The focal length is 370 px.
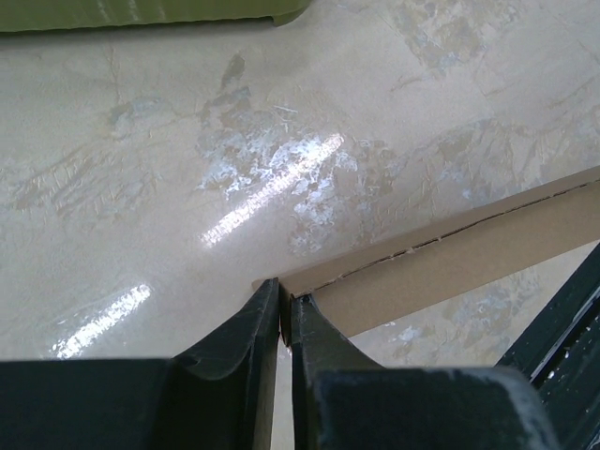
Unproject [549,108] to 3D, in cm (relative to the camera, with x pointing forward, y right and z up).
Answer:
(35.6, 24.0, 11.8)

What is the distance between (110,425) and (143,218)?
260mm

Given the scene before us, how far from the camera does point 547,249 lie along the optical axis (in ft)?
0.567

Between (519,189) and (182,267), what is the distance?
0.304 meters

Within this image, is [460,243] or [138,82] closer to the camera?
[460,243]

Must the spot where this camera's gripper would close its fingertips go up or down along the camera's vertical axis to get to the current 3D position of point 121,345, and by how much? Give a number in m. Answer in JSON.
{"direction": "down", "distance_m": 0.057}

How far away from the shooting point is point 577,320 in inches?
13.00

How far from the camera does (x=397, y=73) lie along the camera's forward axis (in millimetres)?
327

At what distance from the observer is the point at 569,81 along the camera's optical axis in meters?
0.366

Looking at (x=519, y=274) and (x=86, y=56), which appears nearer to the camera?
(x=86, y=56)

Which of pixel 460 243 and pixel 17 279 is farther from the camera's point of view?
pixel 17 279

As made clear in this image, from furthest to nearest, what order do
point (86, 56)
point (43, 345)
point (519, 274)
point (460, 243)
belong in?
point (519, 274) → point (86, 56) → point (43, 345) → point (460, 243)

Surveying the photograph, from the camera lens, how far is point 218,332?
9.2cm

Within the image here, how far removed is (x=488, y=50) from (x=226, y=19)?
0.249m

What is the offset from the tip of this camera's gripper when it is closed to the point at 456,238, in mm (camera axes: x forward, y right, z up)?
(11, 74, 20)

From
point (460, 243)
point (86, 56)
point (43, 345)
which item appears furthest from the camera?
point (86, 56)

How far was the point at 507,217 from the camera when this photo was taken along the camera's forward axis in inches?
6.52

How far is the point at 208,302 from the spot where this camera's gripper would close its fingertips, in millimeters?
138

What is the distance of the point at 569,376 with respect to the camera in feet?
1.036

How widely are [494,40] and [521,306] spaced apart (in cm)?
25.5

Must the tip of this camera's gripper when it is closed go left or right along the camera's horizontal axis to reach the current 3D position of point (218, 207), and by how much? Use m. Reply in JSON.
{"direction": "left", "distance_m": 0.058}

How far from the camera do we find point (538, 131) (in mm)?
349

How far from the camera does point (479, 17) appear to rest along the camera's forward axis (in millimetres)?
354

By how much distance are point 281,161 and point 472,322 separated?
0.687 feet

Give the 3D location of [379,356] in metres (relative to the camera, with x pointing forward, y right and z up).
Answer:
(0.288, 0.058, -0.102)

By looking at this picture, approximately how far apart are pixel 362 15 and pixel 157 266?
0.916 feet

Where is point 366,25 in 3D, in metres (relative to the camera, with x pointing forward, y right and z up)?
(0.327, 0.054, 0.183)
